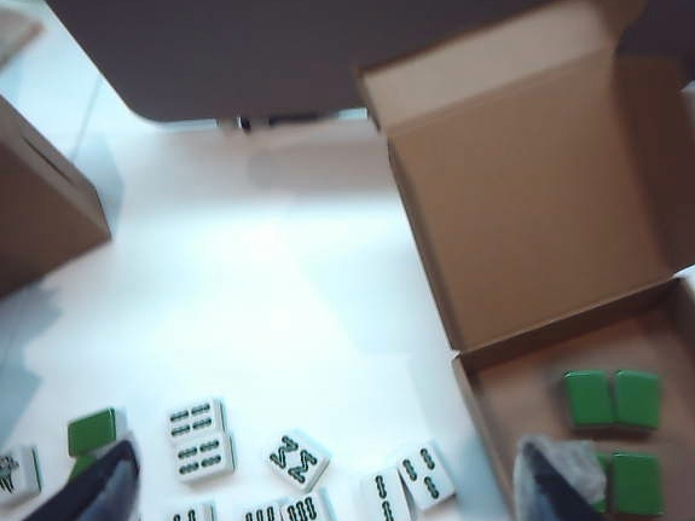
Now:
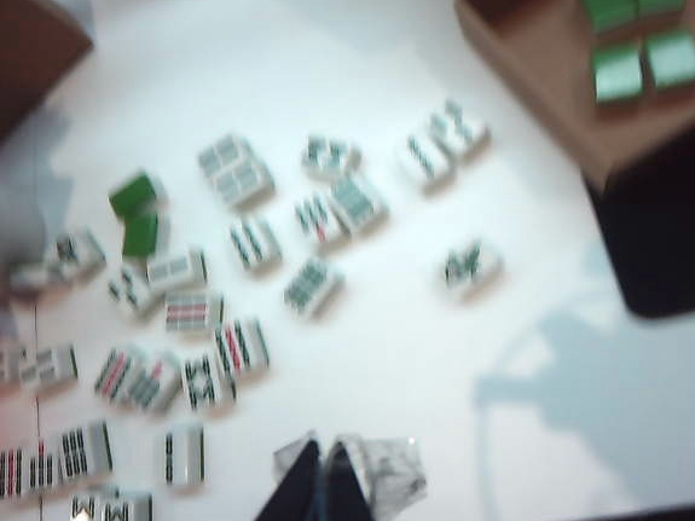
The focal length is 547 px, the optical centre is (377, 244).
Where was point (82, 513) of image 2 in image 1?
out of view
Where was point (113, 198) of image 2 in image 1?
[71, 425]
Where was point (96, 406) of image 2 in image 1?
out of view
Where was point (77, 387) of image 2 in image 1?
out of view
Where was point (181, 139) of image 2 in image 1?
[161, 375]
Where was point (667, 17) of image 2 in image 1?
[640, 431]
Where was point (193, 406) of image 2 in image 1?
out of view
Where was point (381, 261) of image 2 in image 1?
out of view
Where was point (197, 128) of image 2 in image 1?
[180, 369]
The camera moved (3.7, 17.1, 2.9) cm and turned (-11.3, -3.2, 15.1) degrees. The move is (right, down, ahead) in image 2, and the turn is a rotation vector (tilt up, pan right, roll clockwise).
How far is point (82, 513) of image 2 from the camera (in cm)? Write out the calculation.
Match in image 1: out of view, so can't triangulate
Depth by eye: about 44.9 cm
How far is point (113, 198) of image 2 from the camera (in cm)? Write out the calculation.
Match in image 1: (71, 425)
Lens distortion: small
Corrected for the turn = (71, 425) rotated by (11.3, 3.2, -15.1) degrees = (164, 372)
Disparity in y = 372 - 198 = 174 px
Pixels from centre = 372 - 244 = 128 px
Depth = (focal length * move down - pixels from centre * move ahead) / disparity = (547 * 17.1 - 128 * 2.9) / 174 = (9353.7 - 371.2) / 174 = 8982.5 / 174 = 51.6 cm
